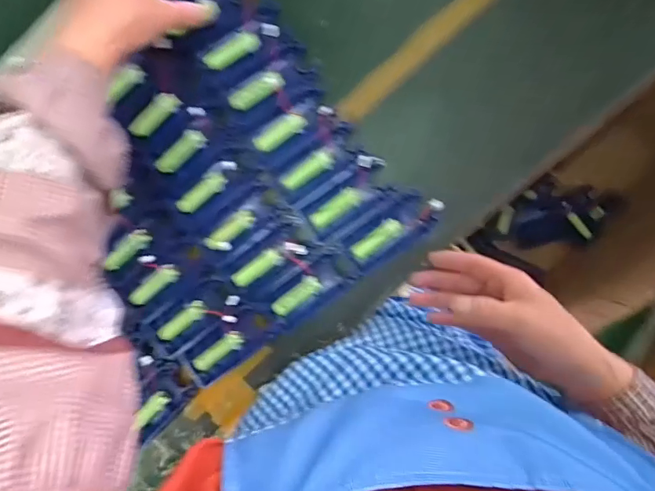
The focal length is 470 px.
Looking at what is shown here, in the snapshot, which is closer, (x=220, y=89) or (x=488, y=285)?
(x=488, y=285)

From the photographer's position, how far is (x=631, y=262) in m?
0.622

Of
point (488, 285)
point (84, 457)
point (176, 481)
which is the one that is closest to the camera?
point (84, 457)

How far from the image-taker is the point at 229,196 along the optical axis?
0.462 meters

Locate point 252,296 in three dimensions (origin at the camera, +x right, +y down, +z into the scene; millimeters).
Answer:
(-73, 50, 459)

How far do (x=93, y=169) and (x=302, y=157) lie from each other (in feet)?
0.599

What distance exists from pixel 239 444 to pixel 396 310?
0.251m

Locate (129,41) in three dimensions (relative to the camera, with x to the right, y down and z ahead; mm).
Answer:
(-151, -156, 364)

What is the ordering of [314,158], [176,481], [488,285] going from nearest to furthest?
[176,481]
[488,285]
[314,158]

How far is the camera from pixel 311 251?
1.481 feet

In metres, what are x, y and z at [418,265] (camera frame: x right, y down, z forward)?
(0.086, 0.019, 0.440)

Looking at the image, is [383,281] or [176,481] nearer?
[176,481]

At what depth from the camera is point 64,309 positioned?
0.281 metres

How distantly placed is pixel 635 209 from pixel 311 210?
1.796 feet

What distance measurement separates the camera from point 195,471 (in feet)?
0.923

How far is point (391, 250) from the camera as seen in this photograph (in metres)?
0.437

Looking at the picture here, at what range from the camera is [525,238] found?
32.92 inches

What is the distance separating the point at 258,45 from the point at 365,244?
21.6cm

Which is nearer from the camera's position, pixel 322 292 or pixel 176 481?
pixel 176 481

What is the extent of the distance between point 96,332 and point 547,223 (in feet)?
2.479

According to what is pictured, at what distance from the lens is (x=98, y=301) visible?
12.90 inches

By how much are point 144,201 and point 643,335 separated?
41.50 inches

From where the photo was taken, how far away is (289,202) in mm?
450
